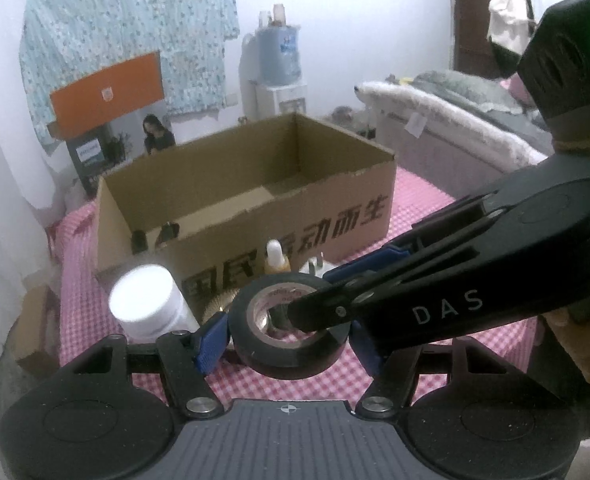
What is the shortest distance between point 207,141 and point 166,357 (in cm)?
35.9

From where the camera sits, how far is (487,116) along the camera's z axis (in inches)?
22.57

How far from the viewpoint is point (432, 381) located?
205mm

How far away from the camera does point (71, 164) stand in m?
1.360

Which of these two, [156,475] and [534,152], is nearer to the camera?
[156,475]

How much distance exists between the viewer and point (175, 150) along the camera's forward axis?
368mm

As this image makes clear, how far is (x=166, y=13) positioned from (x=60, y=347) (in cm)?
177.1

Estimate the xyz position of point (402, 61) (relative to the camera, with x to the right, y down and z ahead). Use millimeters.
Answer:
(936, -1557, 2135)

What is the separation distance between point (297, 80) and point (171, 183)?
1.582 meters

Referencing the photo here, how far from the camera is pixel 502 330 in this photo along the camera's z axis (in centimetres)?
22.6

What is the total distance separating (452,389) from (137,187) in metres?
0.410

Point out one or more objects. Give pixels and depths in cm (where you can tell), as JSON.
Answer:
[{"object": "water dispenser", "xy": [277, 63]}, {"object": "red-checked tablecloth", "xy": [321, 383], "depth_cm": 22.6}, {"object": "orange-topped box", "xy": [106, 95], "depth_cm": 82.9}]

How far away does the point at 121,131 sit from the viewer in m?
0.943

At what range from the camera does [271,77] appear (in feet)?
5.329

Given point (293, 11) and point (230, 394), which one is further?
point (293, 11)

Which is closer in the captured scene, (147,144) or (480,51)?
(147,144)

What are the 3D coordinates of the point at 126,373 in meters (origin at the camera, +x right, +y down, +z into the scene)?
(-0.047, 0.037, 0.068)

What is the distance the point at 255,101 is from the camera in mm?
1790
